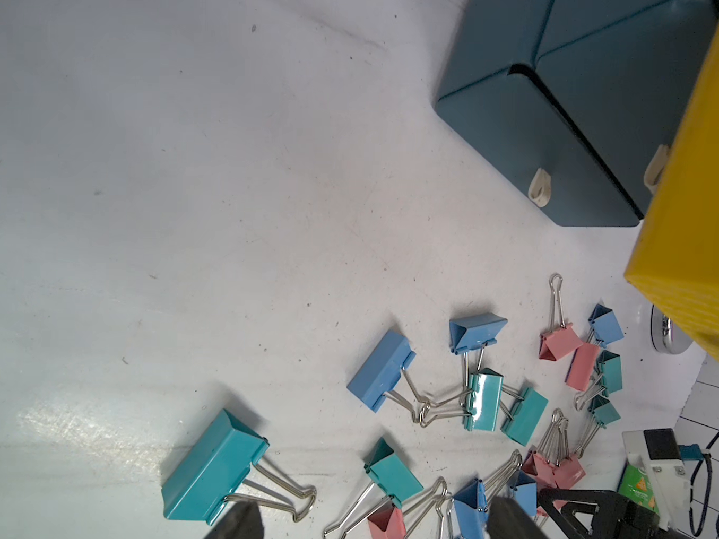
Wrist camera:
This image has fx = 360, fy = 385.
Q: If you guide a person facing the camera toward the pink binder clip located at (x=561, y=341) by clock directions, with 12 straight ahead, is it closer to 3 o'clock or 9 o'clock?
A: 9 o'clock
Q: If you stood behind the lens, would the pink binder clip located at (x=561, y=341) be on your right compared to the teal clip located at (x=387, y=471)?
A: yes
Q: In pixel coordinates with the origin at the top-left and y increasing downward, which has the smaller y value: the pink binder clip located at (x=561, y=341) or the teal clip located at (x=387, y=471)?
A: the pink binder clip
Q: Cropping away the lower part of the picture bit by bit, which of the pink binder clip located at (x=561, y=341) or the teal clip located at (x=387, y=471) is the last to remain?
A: the pink binder clip
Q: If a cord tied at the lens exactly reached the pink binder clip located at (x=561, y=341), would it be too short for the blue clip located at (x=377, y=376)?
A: no
